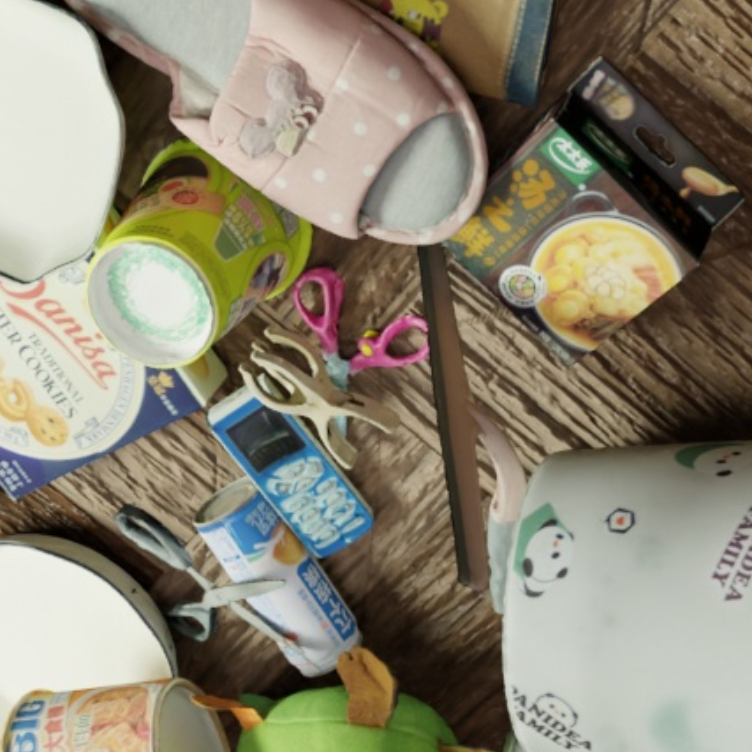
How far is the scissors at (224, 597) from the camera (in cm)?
107.6
